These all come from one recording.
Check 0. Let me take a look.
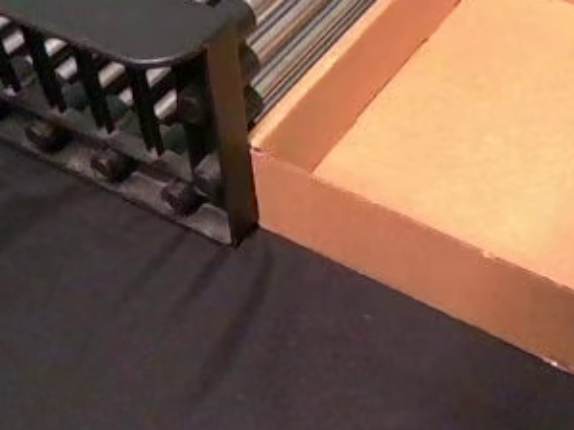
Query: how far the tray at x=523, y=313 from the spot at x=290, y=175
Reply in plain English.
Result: It's about 0.085 m.
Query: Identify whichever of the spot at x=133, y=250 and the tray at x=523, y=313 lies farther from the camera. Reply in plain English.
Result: I think the spot at x=133, y=250.
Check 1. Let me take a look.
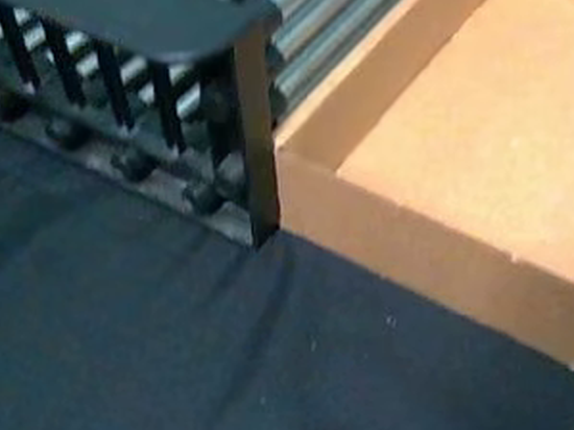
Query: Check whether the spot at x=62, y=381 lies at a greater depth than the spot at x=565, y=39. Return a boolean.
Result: False
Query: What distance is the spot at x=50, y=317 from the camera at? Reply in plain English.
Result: 0.250 m, roughly.
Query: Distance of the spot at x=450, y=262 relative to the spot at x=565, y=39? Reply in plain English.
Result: I get 0.163 m.
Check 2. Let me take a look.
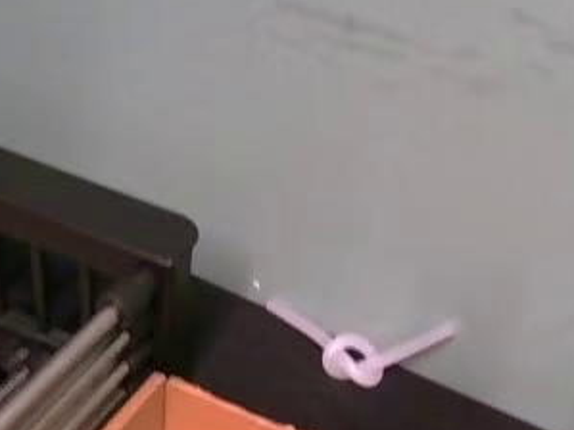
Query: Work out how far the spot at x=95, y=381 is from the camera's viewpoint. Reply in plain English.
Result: Estimated at 0.277 m.
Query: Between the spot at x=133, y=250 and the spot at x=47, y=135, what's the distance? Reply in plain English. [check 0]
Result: ~0.059 m
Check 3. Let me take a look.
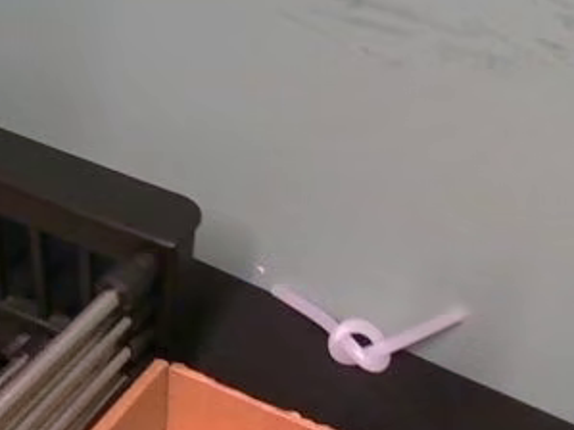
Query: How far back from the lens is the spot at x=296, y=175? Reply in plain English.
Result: Maybe 0.354 m.
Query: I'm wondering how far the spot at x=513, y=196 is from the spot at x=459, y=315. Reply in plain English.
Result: The distance is about 0.068 m.
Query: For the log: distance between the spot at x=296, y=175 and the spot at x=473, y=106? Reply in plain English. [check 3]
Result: That's roughly 0.094 m.
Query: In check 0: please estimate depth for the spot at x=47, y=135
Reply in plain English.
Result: The depth is 0.295 m.
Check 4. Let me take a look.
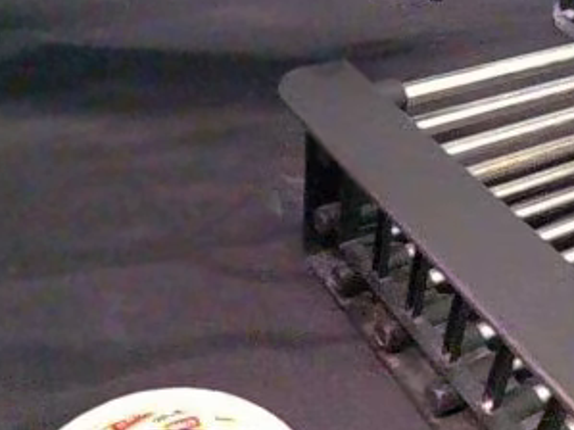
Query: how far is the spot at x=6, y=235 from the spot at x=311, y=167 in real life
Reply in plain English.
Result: Around 0.134 m.
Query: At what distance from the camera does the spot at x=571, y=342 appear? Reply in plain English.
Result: The spot at x=571, y=342 sits about 0.160 m away.
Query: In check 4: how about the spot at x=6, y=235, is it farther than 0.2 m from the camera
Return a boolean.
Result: True
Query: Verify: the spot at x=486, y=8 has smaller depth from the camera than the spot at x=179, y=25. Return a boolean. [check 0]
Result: False
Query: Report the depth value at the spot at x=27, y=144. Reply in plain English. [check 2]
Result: 0.441 m, roughly.
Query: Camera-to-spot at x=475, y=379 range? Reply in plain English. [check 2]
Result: 0.354 m.
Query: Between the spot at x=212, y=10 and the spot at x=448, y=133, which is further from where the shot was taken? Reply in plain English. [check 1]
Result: It would be the spot at x=448, y=133.
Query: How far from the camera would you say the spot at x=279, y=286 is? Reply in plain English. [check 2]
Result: Roughly 0.392 m from the viewpoint.
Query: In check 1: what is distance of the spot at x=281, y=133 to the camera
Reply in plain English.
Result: Somewhere near 0.246 m.
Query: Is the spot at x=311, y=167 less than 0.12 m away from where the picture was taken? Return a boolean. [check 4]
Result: False
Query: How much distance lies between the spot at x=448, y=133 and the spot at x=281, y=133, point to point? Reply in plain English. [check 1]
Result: They're about 0.084 m apart.
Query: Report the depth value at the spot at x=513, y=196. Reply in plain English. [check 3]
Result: About 0.301 m.
